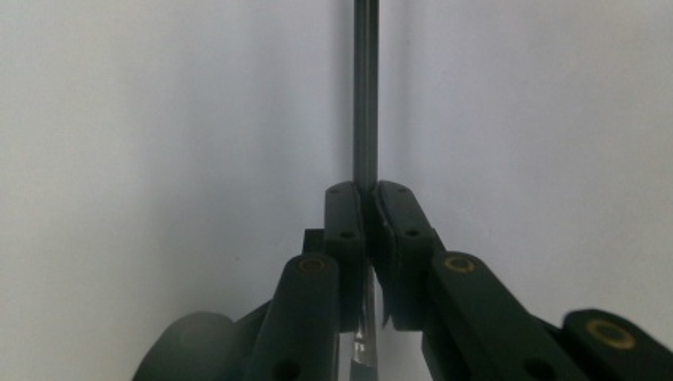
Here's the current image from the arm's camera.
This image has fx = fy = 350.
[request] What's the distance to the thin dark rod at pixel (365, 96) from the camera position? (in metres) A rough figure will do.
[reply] 0.10 metres.
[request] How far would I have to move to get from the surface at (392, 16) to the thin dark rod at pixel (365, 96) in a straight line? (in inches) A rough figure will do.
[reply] That's roughly 2 inches.
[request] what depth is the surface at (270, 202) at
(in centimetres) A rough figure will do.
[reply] It's 13 centimetres away.
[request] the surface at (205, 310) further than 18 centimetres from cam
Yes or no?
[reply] No.
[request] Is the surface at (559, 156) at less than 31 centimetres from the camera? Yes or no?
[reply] Yes.
